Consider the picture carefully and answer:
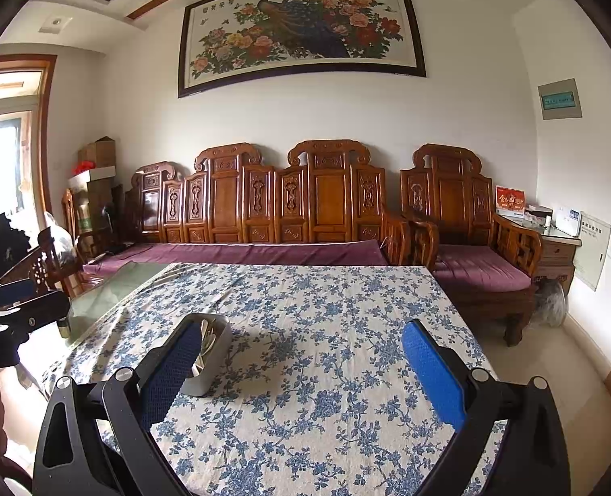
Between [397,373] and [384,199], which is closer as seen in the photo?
[397,373]

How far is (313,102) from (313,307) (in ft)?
4.462

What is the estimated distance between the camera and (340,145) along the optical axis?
1.466 meters

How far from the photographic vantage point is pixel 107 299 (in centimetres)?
69.8

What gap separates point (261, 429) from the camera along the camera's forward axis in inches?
12.57

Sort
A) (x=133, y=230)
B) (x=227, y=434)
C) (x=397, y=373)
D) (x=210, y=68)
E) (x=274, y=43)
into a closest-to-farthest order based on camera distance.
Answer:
(x=227, y=434), (x=397, y=373), (x=274, y=43), (x=210, y=68), (x=133, y=230)

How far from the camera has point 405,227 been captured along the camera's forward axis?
957 millimetres

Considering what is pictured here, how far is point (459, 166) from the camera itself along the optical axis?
1.364 m

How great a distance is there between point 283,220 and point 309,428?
1.356 meters

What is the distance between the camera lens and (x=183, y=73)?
1.428 metres

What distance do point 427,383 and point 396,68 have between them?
181.3 cm

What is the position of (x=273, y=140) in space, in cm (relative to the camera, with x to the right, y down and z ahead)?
(-21.2, -72.5, 155.7)

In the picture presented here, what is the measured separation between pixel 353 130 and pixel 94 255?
2118 millimetres

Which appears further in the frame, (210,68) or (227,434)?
(210,68)

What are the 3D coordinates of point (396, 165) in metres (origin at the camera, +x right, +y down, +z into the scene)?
(0.597, -0.541, 1.489)

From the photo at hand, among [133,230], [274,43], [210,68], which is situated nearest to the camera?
[274,43]

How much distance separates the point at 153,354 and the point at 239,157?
168.6 cm

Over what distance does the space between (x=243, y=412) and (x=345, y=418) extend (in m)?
0.176

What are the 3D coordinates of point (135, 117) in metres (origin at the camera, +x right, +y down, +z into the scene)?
(-1.508, -1.178, 1.594)

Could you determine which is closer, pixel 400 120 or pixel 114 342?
pixel 114 342

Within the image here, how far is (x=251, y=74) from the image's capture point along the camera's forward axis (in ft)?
4.604

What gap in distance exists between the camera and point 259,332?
0.572 meters

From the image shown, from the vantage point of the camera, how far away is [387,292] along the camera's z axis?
72.8 cm
